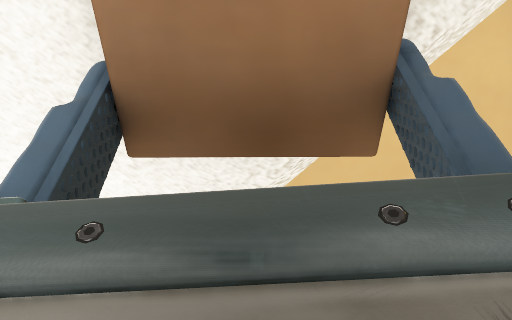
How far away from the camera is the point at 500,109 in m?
1.13

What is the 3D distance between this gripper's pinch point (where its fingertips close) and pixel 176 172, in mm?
92

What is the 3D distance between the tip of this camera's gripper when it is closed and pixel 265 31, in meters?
0.03

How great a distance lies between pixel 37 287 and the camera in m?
0.07

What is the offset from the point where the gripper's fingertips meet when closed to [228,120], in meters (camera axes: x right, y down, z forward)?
(-0.008, 0.018, -0.013)

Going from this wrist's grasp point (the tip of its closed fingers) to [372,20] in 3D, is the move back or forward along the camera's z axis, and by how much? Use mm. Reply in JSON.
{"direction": "back", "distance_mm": 35}

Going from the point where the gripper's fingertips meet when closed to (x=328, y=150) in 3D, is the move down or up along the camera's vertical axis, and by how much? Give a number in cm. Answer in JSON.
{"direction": "down", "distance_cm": 2.8}

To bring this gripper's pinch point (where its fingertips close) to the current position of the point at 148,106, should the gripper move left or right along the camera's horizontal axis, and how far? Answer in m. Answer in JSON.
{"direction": "left", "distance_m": 0.034}

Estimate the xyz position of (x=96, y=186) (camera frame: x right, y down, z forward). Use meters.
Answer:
(-0.047, 0.008, 0.129)

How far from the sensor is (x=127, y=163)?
23.0 centimetres

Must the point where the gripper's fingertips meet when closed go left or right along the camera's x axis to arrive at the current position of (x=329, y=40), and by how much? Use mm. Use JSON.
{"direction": "right", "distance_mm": 23}

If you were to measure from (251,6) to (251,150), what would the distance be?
0.168 feet

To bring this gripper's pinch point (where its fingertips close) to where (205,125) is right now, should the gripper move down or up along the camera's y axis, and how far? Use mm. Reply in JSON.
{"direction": "down", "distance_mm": 19}

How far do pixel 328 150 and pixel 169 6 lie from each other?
0.07m

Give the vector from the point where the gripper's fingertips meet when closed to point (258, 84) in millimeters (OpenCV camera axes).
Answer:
(2, 7, -22)

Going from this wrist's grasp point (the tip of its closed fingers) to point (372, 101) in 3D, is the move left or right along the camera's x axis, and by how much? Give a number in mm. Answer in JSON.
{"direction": "right", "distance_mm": 39}

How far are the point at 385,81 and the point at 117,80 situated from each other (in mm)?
84

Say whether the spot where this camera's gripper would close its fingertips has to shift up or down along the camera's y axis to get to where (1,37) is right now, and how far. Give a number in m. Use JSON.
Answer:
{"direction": "up", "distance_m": 0.021}

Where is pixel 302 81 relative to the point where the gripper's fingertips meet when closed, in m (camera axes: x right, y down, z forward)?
(0.016, 0.006, -0.022)

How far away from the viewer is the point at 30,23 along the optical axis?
0.18 meters
